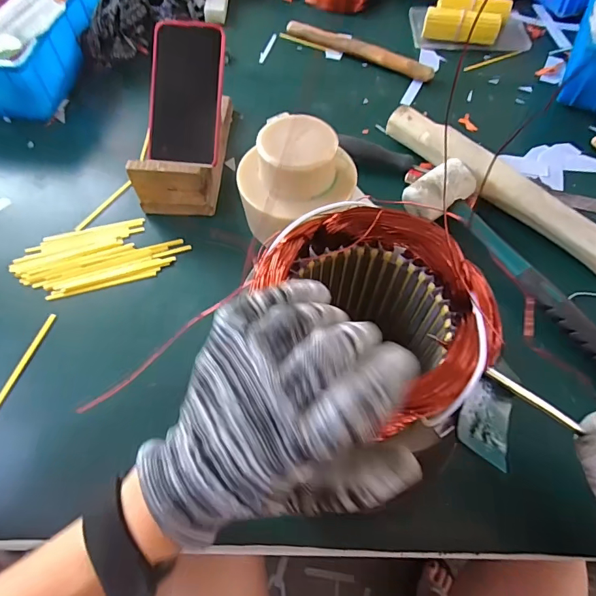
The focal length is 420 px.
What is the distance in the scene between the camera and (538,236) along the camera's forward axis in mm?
470

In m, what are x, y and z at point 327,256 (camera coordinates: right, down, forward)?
(0.020, -0.028, 0.288)

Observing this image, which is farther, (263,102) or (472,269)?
(263,102)

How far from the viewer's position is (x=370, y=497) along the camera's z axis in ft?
0.623

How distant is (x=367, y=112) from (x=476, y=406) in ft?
1.546

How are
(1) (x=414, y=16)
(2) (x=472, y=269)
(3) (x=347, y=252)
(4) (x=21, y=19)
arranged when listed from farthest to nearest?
(1) (x=414, y=16) → (4) (x=21, y=19) → (3) (x=347, y=252) → (2) (x=472, y=269)

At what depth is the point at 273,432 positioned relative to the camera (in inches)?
6.85

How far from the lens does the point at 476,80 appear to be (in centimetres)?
62.3

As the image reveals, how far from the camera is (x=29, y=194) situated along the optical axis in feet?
1.657

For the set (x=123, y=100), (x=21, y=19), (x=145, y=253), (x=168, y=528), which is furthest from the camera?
(x=123, y=100)

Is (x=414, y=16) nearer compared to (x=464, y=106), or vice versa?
(x=464, y=106)

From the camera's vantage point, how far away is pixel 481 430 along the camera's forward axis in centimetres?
22.4

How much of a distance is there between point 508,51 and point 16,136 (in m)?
0.731

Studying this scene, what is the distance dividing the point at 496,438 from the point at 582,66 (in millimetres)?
559

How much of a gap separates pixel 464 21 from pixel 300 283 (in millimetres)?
639

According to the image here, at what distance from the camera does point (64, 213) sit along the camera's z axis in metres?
0.525

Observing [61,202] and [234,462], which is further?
[61,202]

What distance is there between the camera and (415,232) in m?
0.265

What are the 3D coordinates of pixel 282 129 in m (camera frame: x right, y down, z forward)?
(-0.014, -0.150, 0.377)

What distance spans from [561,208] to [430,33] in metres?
0.387

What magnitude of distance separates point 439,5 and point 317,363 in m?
0.724

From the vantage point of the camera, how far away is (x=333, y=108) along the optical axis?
596 millimetres

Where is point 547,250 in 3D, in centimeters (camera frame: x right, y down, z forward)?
(27.5, -5.2, 46.7)
